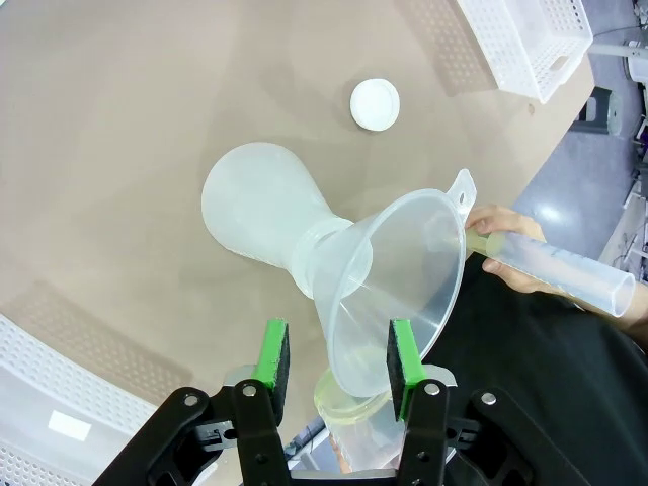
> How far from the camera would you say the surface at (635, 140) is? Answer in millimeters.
2751 mm.
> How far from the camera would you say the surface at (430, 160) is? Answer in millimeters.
416 mm.
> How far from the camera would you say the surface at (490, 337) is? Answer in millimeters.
457 mm.
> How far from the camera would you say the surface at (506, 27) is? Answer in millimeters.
325 mm.
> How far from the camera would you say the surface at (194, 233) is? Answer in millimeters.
324 mm.
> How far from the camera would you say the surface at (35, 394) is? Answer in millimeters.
288 mm.
